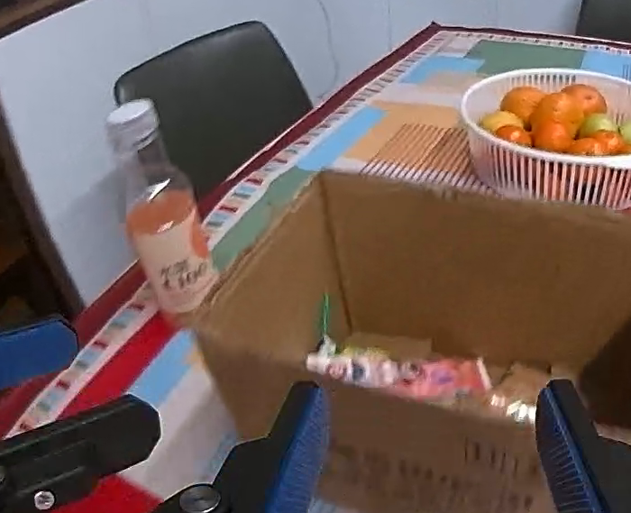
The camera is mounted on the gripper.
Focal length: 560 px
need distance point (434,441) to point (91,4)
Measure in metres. 1.073 m.
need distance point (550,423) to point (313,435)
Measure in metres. 0.049 m.
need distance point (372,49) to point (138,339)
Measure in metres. 1.754 m.
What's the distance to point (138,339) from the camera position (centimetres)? 49.0 cm.
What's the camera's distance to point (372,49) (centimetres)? 198.2 cm.
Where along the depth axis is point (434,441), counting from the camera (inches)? 8.7 in.
